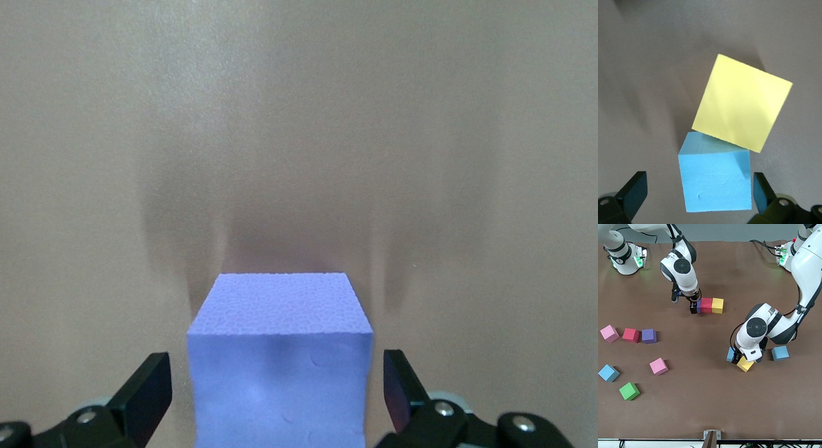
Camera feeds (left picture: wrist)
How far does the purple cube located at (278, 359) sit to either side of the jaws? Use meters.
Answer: Right by 0.003 meters.
